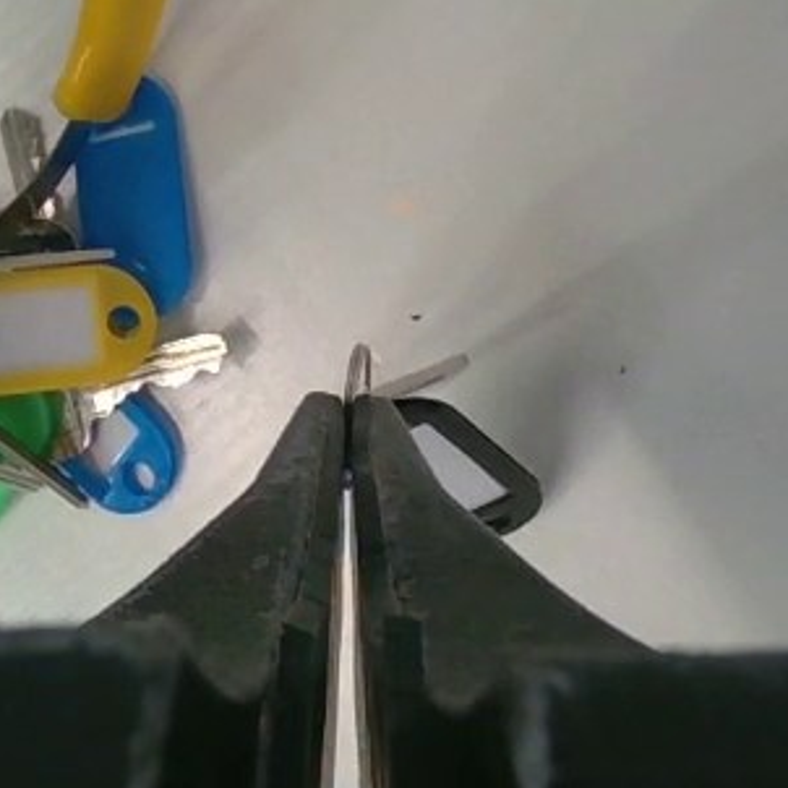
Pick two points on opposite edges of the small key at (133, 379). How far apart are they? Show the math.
True size ~ 3.1 cm
Edge pixels: (81, 400), (225, 344)
Size in pixels = sqrt((225 - 81)**2 + (400 - 344)**2) = 155 px
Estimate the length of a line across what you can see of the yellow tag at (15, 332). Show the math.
True size ~ 2.1 cm
Edge pixels: (10, 273), (22, 393)
Size in pixels = sqrt((22 - 10)**2 + (393 - 273)**2) = 121 px
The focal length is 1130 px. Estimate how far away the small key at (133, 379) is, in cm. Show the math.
Distance from the camera = focal length * true size / size in pixels = 1130 * 3.1 / 155 = 22.6 cm
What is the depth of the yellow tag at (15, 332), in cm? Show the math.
Distance from the camera = focal length * true size / size in pixels = 1130 * 2.1 / 121 = 19.6 cm
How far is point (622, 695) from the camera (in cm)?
3.3
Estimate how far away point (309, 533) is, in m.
0.10
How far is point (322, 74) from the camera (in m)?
0.20
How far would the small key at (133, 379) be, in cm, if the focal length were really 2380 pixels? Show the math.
Distance from the camera = focal length * true size / size in pixels = 2380 * 3.1 / 155 = 47.6 cm
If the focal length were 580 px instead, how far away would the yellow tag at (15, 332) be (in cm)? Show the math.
Distance from the camera = focal length * true size / size in pixels = 580 * 2.1 / 121 = 10.1 cm
